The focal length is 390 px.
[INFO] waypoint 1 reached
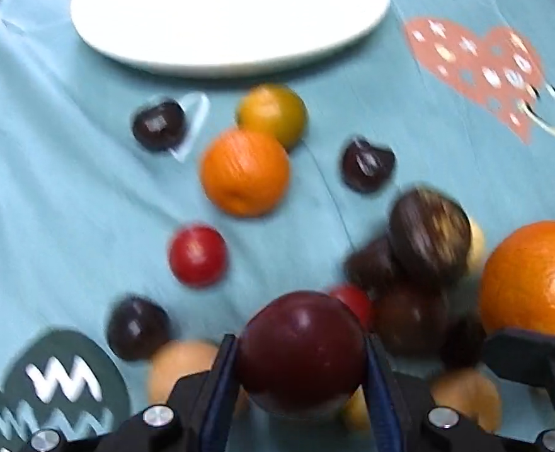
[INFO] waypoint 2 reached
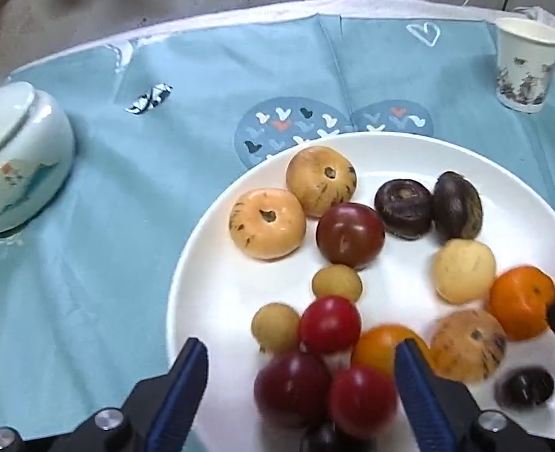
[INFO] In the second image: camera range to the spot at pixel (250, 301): 0.224 m
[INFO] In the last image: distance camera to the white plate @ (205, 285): 0.217 m
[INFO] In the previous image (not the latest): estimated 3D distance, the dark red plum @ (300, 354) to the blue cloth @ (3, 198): 0.217 m
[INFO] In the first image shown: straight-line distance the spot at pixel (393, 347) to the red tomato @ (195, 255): 0.101 m
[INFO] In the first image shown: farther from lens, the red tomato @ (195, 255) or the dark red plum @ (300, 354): The red tomato
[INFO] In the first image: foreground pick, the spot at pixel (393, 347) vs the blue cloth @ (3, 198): The spot at pixel (393, 347)
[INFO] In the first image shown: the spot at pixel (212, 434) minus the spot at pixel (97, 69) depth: -0.171 m
